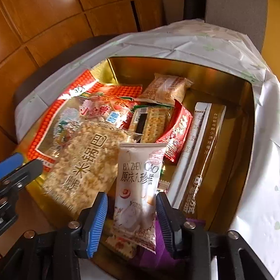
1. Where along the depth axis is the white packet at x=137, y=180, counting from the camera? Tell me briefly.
In this image, the depth of the white packet at x=137, y=180 is roughly 11.6 cm.
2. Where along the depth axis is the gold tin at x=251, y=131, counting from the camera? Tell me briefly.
In this image, the depth of the gold tin at x=251, y=131 is roughly 12.5 cm.
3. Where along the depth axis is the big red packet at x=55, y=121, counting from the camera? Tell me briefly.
In this image, the depth of the big red packet at x=55, y=121 is roughly 21.6 cm.
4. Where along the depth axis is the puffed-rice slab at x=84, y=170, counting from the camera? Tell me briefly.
In this image, the depth of the puffed-rice slab at x=84, y=170 is roughly 15.0 cm.
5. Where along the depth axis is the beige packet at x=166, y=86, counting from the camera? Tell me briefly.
In this image, the depth of the beige packet at x=166, y=86 is roughly 20.7 cm.
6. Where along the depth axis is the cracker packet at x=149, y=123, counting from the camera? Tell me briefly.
In this image, the depth of the cracker packet at x=149, y=123 is roughly 18.7 cm.
